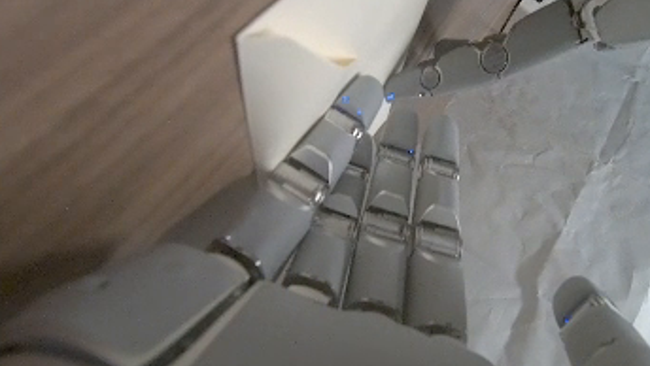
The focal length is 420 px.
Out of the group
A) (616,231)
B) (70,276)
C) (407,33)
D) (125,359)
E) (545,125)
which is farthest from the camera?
(545,125)

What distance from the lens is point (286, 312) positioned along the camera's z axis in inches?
2.88

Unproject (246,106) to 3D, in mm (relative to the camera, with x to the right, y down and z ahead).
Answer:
(-18, -17, 110)

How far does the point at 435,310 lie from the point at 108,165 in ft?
0.23

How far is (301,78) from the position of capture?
126 millimetres

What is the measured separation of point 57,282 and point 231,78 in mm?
50

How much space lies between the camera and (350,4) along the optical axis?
0.13 metres

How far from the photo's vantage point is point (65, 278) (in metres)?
0.09

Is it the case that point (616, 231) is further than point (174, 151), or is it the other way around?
point (616, 231)

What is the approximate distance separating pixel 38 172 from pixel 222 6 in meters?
0.04

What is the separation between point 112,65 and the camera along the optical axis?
0.226 feet

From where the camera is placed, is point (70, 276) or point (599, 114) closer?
point (70, 276)

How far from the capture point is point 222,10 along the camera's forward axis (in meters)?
0.08

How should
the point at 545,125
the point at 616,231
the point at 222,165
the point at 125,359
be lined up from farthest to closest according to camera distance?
the point at 545,125
the point at 616,231
the point at 222,165
the point at 125,359

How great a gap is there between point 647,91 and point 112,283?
2.768 feet

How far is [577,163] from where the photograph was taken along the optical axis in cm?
58.1

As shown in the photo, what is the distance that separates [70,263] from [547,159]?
635 mm

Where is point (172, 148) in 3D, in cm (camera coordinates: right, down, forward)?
(-3.0, -0.6, 9.5)

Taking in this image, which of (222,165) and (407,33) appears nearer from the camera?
(222,165)

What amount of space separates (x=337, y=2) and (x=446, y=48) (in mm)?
104

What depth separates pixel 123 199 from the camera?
0.09 meters

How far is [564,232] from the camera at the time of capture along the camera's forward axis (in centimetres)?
53.1

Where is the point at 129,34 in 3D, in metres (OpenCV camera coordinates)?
(-0.027, -0.019, 0.068)
